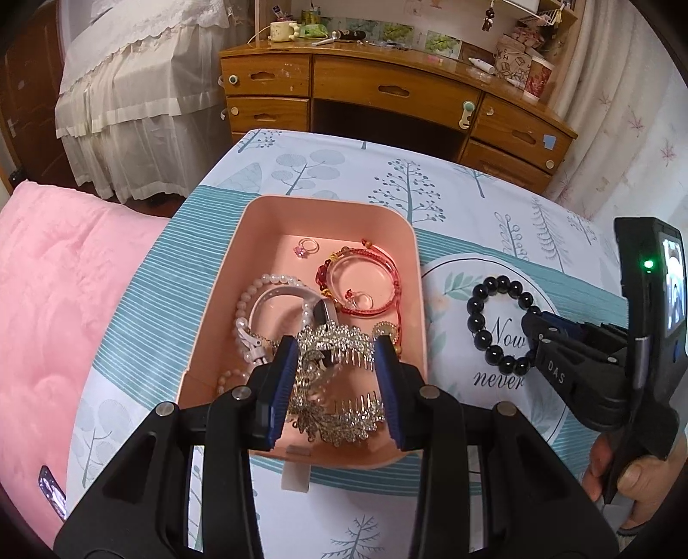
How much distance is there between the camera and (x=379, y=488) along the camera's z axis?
0.126 metres

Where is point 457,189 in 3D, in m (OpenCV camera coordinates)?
(0.150, -0.102, 0.297)

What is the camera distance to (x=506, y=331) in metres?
0.192

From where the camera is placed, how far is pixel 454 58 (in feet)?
2.630

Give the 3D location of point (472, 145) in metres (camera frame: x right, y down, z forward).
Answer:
(0.415, -0.387, 0.672)

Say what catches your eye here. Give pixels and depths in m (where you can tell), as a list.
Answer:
- silver hair comb (340,344): 0.146 m
- wooden dresser (387,95): 0.636 m
- pink tray (413,275): 0.171 m
- desk (129,430)
- small ring (308,247)
- red cord bracelet (366,280)

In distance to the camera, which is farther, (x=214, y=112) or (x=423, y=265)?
(x=214, y=112)

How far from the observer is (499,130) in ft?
1.961

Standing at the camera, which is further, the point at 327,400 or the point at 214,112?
the point at 214,112

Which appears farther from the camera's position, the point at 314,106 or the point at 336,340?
the point at 314,106

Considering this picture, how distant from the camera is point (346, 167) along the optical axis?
302 mm

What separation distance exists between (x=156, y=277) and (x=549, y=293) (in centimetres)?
39.7

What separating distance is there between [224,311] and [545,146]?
922 millimetres

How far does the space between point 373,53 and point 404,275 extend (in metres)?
0.703

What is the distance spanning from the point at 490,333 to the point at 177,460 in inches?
8.32

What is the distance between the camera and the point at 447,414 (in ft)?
0.210

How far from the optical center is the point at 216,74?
2.373 ft

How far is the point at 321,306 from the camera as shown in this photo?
16.7cm
